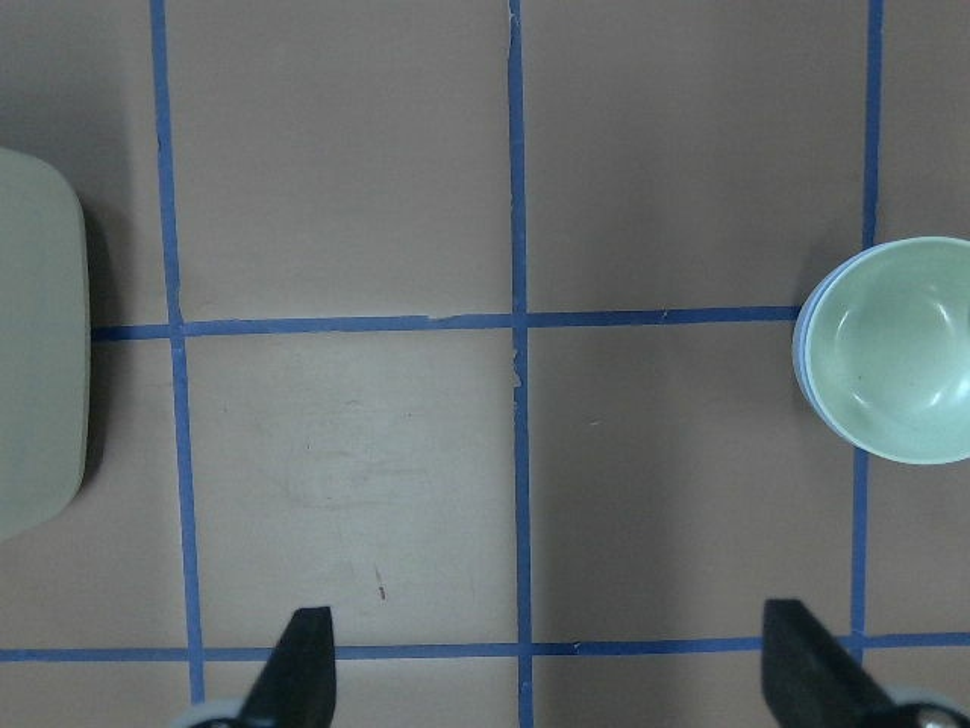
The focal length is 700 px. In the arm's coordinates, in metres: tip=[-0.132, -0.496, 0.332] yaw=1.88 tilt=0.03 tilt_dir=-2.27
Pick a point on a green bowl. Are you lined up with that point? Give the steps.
Green bowl: pixel (881, 348)
Where the gripper would land: (514, 409)
Offset right in the picture ≈ 0.255 m
Offset up in the picture ≈ 0.040 m
Picture right, in the arm's axes = (cos(yaw), sin(yaw)) = (cos(1.88), sin(1.88)) = (-0.304, 0.953)
Picture up, in the arm's axes = (-sin(yaw), cos(yaw)) = (-0.953, -0.304)
Move = offset right × picture right + offset up × picture up = 0.255 × (-0.304, 0.953) + 0.040 × (-0.953, -0.304) = (-0.116, 0.231) m
New position = tip + move = (-0.132, -0.496) + (-0.116, 0.231) = (-0.248, -0.265) m
Length of the move = √((-0.116)² + 0.231²) = 0.258 m
Lined up (within 0.02 m)? 0.258 ≥ 0.02, so no
